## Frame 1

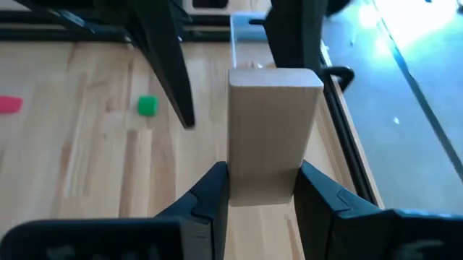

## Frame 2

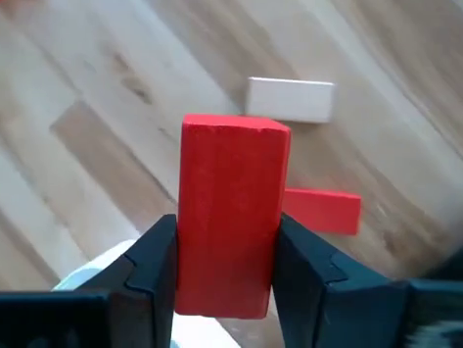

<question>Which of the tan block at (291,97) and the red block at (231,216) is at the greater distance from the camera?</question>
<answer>tan block</answer>
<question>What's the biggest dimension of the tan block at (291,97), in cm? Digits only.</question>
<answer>6.4</answer>
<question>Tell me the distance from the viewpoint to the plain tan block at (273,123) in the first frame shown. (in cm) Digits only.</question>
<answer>8.0</answer>
